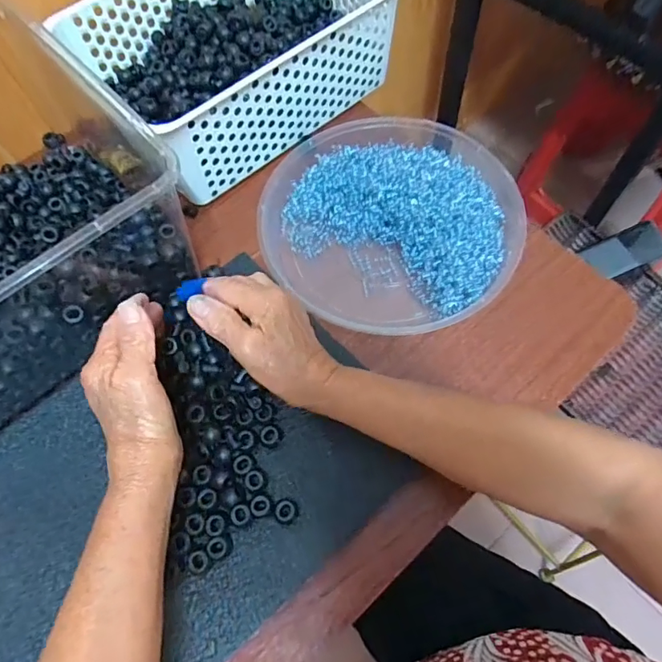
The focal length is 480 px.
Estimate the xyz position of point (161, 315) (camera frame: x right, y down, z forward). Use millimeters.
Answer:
(-143, -13, 403)

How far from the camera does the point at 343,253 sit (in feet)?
1.486

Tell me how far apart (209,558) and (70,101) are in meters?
0.492

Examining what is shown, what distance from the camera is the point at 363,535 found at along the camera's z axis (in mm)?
354

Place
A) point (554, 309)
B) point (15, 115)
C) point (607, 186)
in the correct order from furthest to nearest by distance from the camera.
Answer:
point (607, 186) → point (15, 115) → point (554, 309)

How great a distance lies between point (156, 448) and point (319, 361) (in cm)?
12.0

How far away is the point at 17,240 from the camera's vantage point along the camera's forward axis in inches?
18.01

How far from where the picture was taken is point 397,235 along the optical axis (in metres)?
0.440

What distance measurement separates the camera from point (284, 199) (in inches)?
18.55

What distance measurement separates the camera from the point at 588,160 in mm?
1097

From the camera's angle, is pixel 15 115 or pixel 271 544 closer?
pixel 271 544

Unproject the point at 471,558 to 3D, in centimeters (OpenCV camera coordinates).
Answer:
(13.9, 22.5, 46.7)

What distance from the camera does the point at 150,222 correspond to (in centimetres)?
41.9

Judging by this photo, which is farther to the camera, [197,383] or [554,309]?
[554,309]

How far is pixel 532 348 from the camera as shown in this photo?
0.403 meters

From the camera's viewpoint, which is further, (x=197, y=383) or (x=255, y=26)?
(x=255, y=26)

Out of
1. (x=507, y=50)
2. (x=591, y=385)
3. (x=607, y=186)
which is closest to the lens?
(x=591, y=385)

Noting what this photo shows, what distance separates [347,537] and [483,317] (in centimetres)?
21.8

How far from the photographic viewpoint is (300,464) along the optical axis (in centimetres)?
36.6

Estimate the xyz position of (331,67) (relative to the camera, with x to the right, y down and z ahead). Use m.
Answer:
(0.001, -0.257, 0.466)

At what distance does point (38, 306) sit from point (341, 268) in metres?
0.251

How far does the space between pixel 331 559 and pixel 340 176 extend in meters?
0.342

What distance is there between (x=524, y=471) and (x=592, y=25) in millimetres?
656
